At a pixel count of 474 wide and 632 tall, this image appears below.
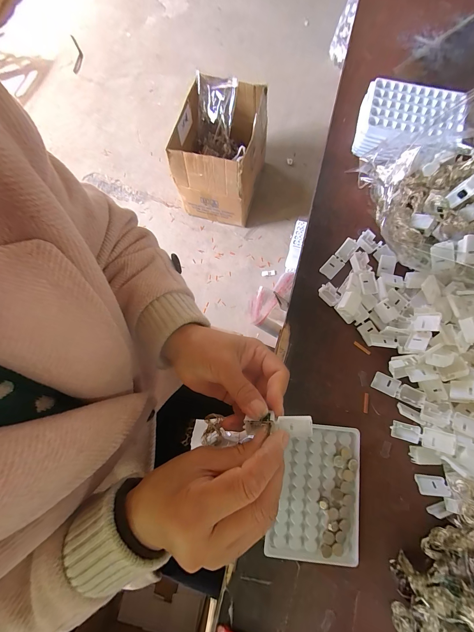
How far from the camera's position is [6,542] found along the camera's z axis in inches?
6.66

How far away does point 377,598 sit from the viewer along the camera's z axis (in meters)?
0.227

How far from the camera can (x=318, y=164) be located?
130.2 centimetres

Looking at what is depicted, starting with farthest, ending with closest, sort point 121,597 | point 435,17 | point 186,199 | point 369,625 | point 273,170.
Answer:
point 273,170 > point 186,199 > point 121,597 > point 435,17 > point 369,625

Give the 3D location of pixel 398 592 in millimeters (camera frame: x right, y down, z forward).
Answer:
(158, 272, 225)

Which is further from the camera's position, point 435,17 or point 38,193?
point 435,17

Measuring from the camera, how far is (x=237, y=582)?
239 mm

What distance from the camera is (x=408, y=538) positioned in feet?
0.786

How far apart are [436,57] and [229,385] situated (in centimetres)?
59.0

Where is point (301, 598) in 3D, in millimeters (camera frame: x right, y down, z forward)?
(63, 277, 230)

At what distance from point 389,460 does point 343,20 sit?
1.865 meters

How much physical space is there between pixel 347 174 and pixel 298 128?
137.5 centimetres

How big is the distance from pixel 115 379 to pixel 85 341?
1.99 inches

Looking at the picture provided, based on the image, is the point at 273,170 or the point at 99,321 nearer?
the point at 99,321

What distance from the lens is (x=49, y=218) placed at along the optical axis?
0.196m

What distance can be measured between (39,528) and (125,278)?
0.764ft

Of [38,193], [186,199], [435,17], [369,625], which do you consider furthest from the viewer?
[186,199]

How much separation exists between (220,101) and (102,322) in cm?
111.8

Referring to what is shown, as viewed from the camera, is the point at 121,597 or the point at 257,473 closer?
the point at 257,473

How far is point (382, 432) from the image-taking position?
0.884ft

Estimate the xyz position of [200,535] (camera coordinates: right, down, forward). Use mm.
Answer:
(-21, 128, 142)

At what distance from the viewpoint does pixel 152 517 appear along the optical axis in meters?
0.168

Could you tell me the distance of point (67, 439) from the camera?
0.187 m
